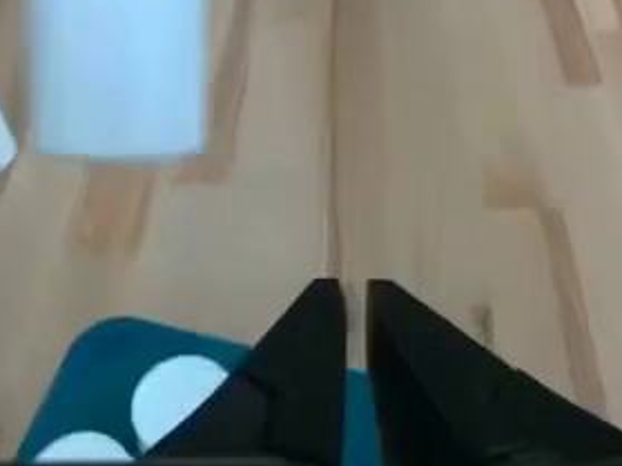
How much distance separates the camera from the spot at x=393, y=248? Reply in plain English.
By my estimate, the spot at x=393, y=248 is 37.3 cm from the camera.
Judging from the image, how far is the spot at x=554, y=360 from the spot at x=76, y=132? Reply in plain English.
Going straight from the spot at x=554, y=360 to the spot at x=76, y=132 covers 25.3 cm.
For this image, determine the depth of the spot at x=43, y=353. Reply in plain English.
From the lens, the spot at x=43, y=353 is about 34.2 cm away.
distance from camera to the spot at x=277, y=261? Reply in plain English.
Measured from the camera, the spot at x=277, y=261 is 37.0 cm away.
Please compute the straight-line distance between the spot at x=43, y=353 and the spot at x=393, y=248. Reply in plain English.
The estimated distance from the spot at x=393, y=248 to the spot at x=43, y=353 is 17.7 cm.
